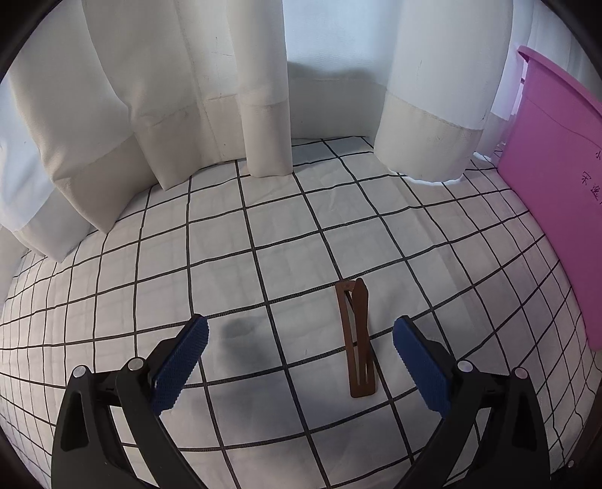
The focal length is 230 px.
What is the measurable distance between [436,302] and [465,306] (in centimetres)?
2.6

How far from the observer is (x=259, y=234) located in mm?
160

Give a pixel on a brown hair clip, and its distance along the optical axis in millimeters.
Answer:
(356, 339), 117 millimeters

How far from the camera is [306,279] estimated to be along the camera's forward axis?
14.2 cm

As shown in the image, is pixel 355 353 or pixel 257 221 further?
pixel 257 221

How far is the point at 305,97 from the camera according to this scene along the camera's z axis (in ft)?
0.627

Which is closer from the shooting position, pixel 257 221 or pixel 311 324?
pixel 311 324

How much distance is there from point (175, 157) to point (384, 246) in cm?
19.1

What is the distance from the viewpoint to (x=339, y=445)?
0.290 feet

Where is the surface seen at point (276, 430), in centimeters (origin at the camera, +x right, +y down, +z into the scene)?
(-1.3, 9.3, 9.4)

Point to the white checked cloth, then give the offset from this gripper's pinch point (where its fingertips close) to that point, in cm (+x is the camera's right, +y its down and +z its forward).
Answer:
(263, 233), offset (-2.6, -4.8, 3.0)

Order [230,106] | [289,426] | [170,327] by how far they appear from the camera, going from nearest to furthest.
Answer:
[289,426] < [170,327] < [230,106]

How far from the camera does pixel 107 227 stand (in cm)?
16.4

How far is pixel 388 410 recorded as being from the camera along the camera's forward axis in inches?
3.82

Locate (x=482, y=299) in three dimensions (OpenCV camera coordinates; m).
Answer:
(0.134, 0.035, 0.129)

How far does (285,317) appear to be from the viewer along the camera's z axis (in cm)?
12.9

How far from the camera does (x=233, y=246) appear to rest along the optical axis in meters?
0.155

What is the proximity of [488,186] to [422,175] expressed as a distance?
0.373 ft

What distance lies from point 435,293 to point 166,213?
21.9cm
